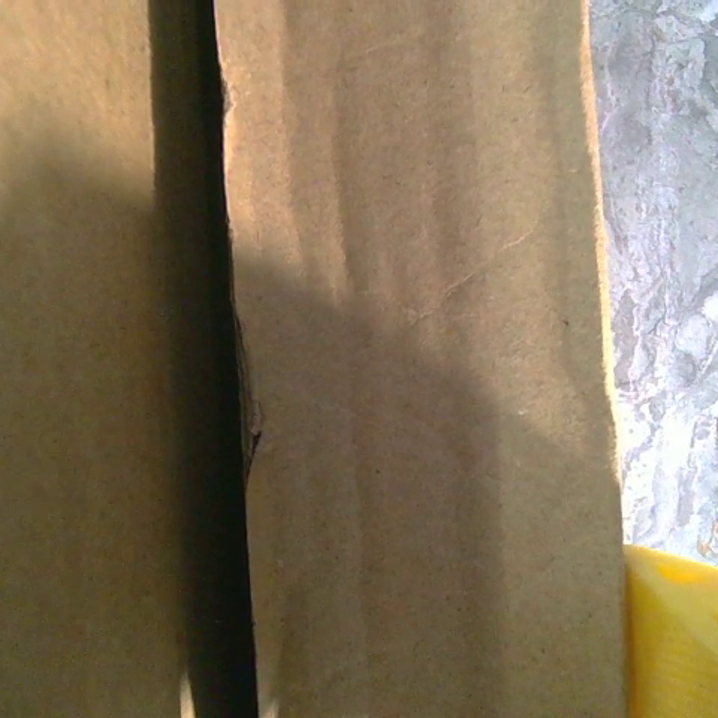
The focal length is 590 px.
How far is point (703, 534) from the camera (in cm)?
22.3
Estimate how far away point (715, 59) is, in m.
0.23
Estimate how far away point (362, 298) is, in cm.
6.6
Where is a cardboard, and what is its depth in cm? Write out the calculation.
Location: (421, 253)
Endpoints: (253, 367), (607, 347)
Span in pixels = √((607 - 253)² + (367 - 347)²) = 355 px
Actual span ≈ 4.0 cm
Distance = focal length · actual span / span in pixels = 590 · 4.0 / 355 = 6.6 cm
